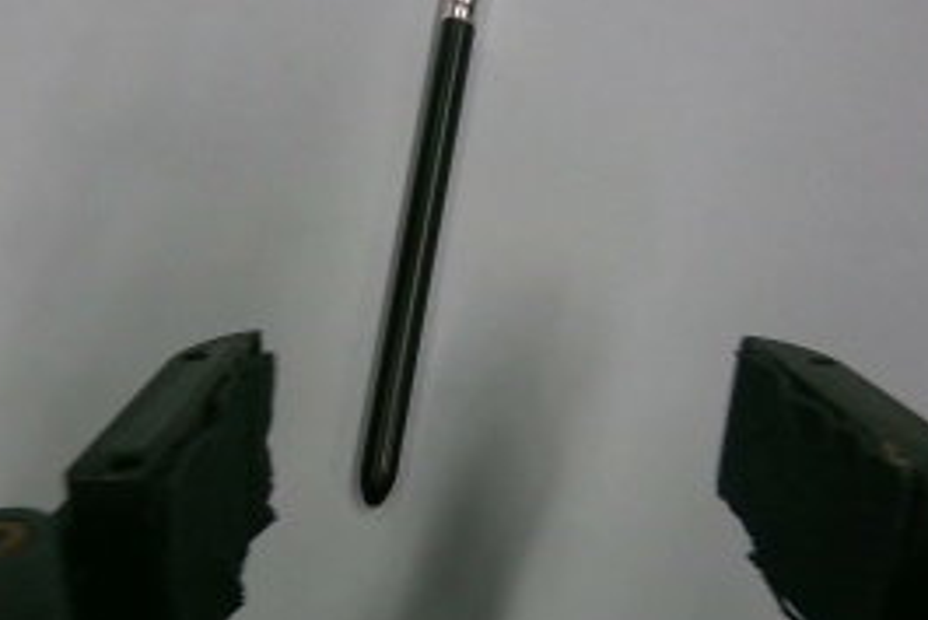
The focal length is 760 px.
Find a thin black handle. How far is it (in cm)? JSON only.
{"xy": [456, 36], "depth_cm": 16.7}
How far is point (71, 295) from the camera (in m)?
0.161
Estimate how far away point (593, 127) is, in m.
0.168
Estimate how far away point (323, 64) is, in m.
0.169
